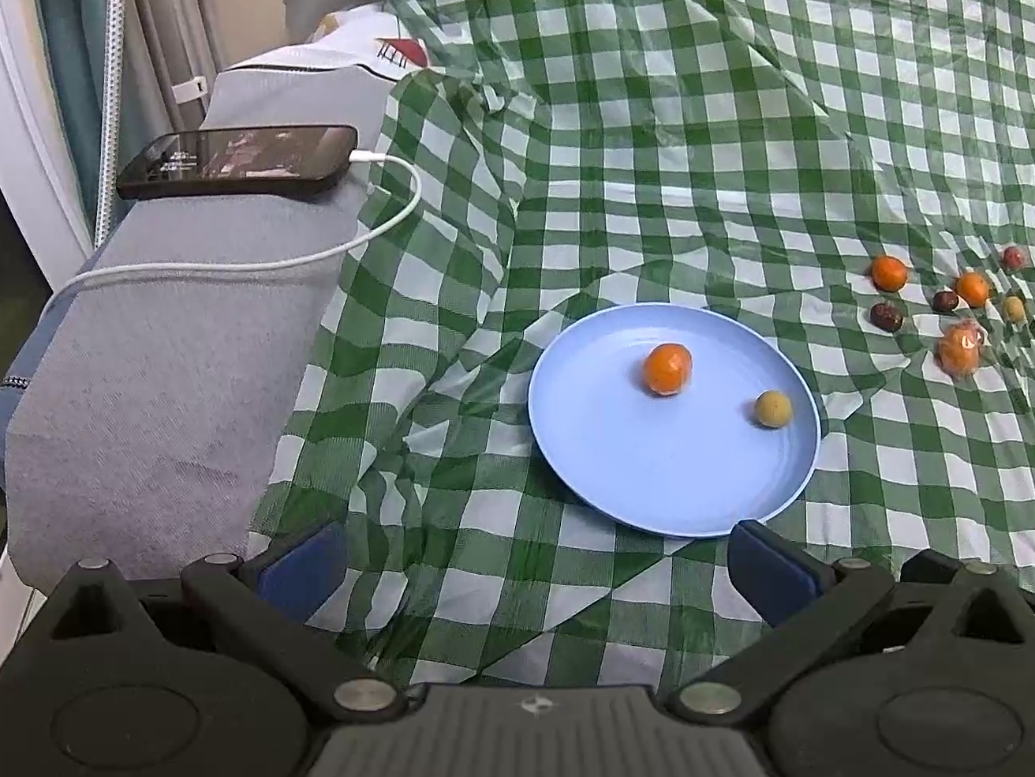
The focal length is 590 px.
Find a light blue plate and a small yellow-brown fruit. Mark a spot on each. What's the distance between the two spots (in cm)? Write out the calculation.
Light blue plate: pixel (638, 487), depth: about 35.6 cm
Small yellow-brown fruit: pixel (772, 408), depth: about 37.8 cm
Offset across the image: about 10.8 cm
Depth offset = 37.8 - 35.6 = 2.2 cm
Total distance = sqrt(offset across the image^2 + depth offset^2) = sqrt(10.8^2 + 2.2^2) = 11.0 cm
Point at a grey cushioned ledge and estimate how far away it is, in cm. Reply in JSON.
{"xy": [165, 345], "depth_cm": 23.0}
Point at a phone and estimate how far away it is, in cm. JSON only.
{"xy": [240, 161], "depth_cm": 31.4}
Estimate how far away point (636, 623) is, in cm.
29.3
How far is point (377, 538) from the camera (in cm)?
26.9
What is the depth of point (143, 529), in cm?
18.2
